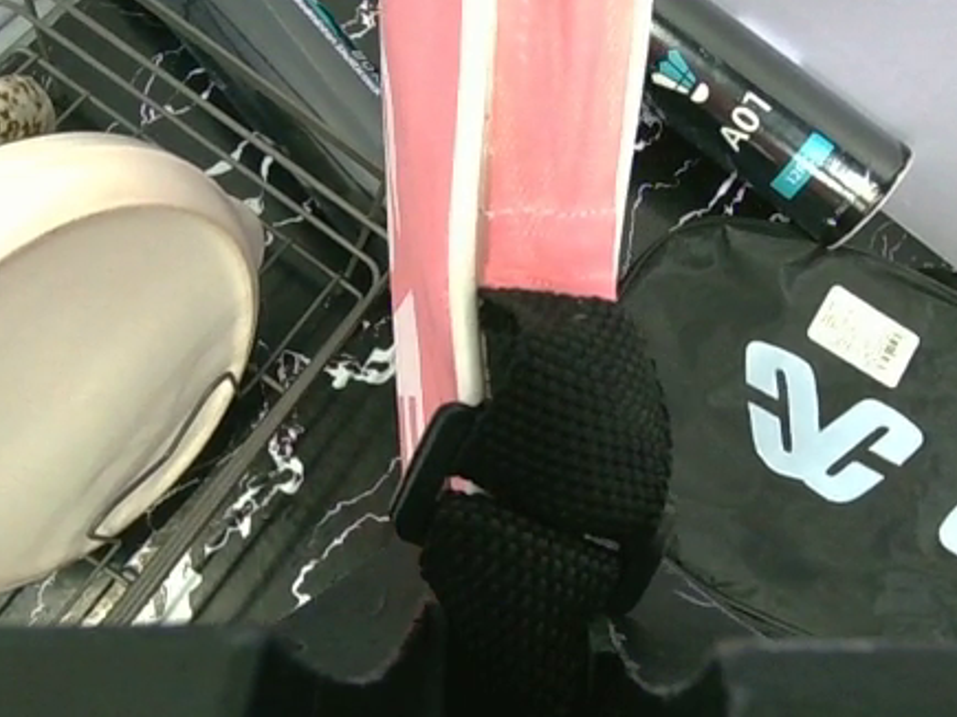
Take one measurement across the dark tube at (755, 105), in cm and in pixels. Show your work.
Physical span ≈ 6.3 cm
Edge pixels: (714, 161), (789, 60)
Apparent span = sqrt((789 - 714)^2 + (161 - 60)^2) = 126 px
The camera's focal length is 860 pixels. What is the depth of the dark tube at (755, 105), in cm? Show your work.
Depth = focal length * physical span / apparent span = 860 * 6.3 / 126 = 43.0 cm
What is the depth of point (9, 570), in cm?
31.7
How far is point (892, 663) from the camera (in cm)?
3.3
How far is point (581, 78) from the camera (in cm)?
10.0
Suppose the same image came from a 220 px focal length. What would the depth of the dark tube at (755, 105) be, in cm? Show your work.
Depth = focal length * physical span / apparent span = 220 * 6.3 / 126 = 11.0 cm
